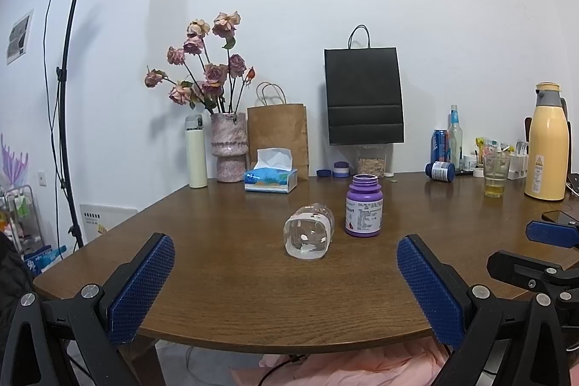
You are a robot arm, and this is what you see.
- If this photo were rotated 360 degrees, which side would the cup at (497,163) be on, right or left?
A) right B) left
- A)
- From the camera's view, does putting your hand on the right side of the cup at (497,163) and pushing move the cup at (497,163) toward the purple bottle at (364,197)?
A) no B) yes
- B)
